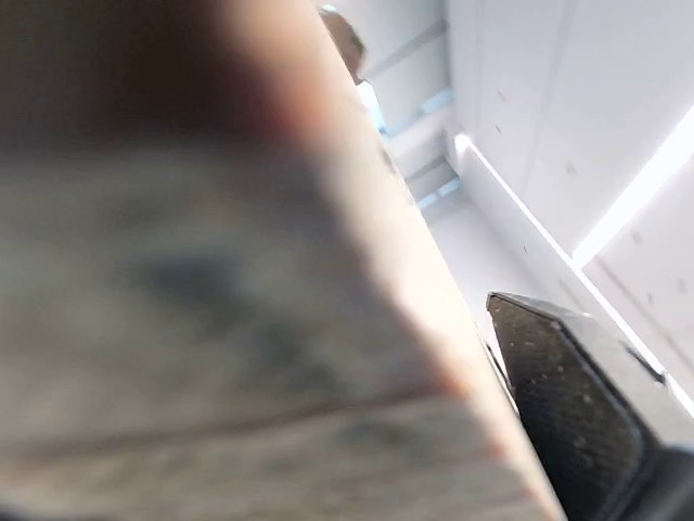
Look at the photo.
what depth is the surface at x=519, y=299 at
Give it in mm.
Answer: about 81 millimetres
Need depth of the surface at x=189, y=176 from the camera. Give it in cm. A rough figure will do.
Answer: about 4 centimetres
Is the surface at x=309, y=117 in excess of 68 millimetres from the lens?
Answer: no
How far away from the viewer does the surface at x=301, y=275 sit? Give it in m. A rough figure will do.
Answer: about 0.04 metres
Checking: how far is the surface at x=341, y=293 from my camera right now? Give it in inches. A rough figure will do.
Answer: about 2 inches
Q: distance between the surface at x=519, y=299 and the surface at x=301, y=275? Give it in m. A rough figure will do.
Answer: about 0.06 metres
